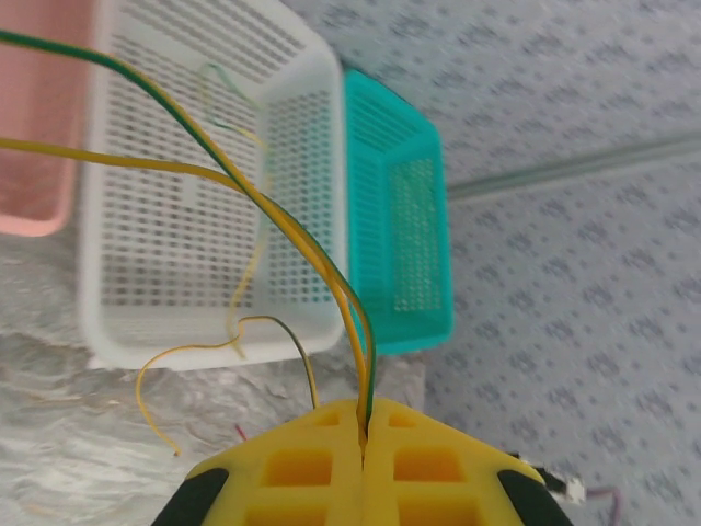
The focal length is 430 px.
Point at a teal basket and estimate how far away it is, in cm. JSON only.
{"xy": [398, 202], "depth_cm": 74.3}
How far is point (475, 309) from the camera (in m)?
0.864
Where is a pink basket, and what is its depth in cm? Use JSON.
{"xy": [42, 87], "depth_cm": 33.6}
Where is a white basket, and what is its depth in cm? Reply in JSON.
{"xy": [169, 240], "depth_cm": 41.9}
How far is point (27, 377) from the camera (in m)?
0.322
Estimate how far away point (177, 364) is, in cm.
31.0
